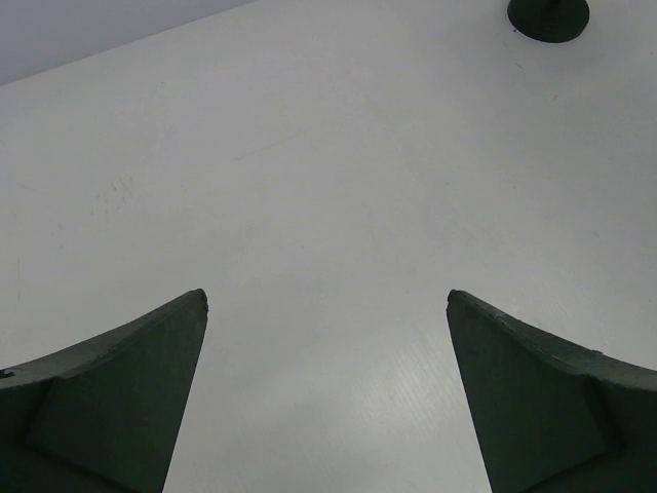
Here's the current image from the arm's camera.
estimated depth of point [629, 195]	462 mm.
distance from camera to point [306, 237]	439 mm.
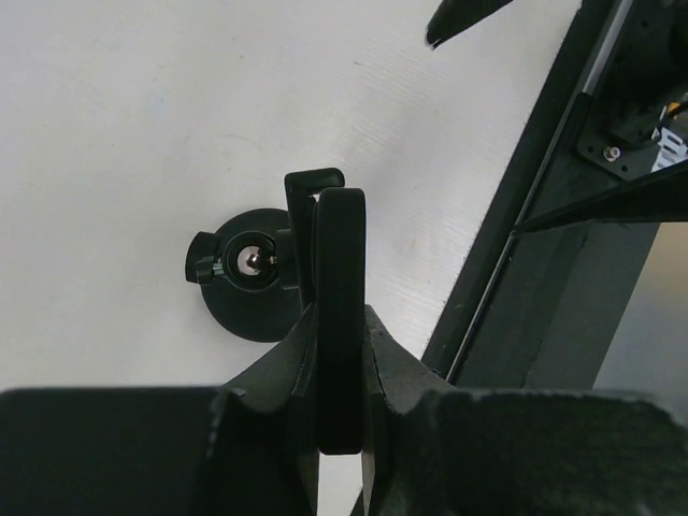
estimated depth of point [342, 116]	374 mm.
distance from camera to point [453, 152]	391 mm.
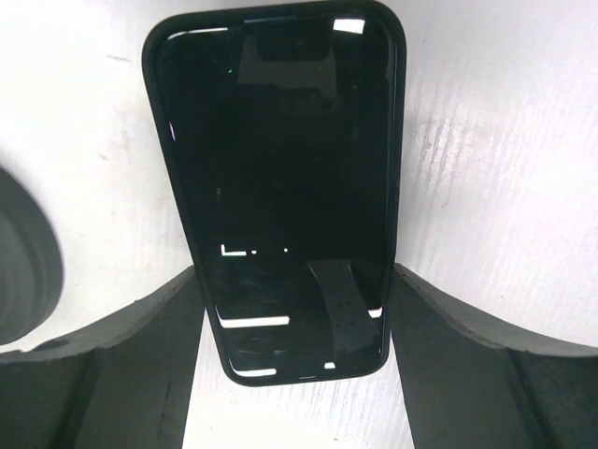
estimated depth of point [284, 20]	98 mm.
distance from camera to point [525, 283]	166 mm.
